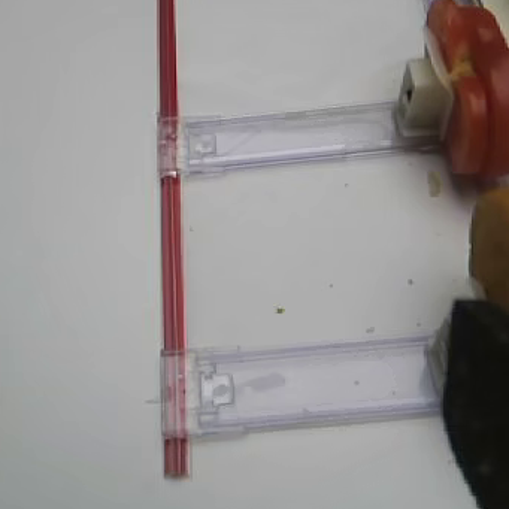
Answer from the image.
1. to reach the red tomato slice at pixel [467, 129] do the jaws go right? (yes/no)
yes
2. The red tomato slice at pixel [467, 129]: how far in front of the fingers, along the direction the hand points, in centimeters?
I'd say 22.1cm.
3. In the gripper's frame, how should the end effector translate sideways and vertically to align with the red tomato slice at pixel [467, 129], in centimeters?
You'd move 11.8cm to the right and 2.9cm down.
